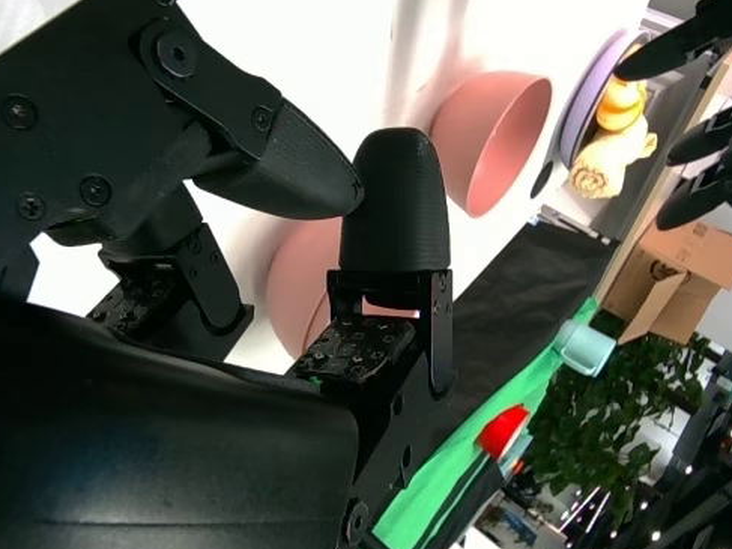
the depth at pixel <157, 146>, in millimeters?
81
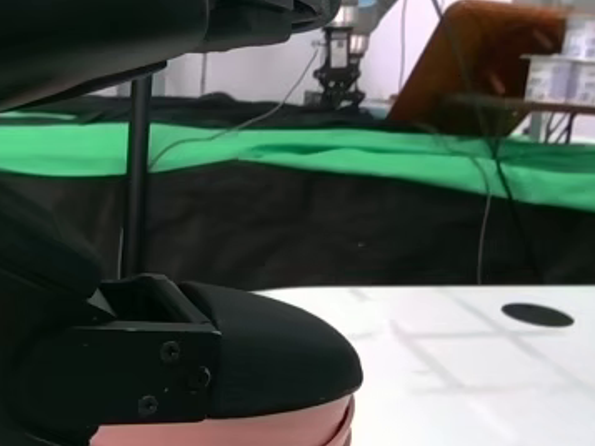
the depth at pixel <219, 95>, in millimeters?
1242
